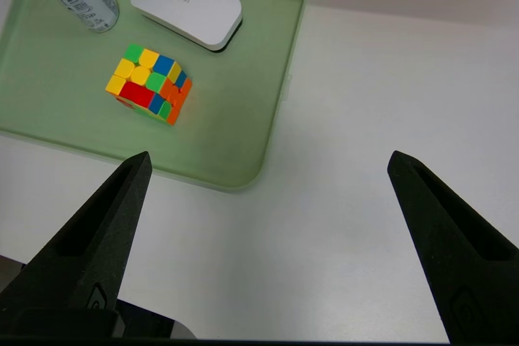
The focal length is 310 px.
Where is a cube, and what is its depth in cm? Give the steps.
Location: (150, 83)
Opposite edges: (115, 68), (185, 99)
Span in pixels = sqrt((185 - 115)**2 + (99 - 68)**2) = 77 px
Actual span ~ 7.6 cm
Depth = focal length * actual span / span in pixels = 310 * 7.6 / 77 = 30.6 cm
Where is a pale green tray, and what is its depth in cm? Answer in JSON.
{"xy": [43, 102], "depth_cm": 38.9}
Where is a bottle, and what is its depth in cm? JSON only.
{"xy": [99, 19], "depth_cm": 36.6}
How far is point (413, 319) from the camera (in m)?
0.28
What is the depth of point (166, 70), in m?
0.30
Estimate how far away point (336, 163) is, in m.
0.31
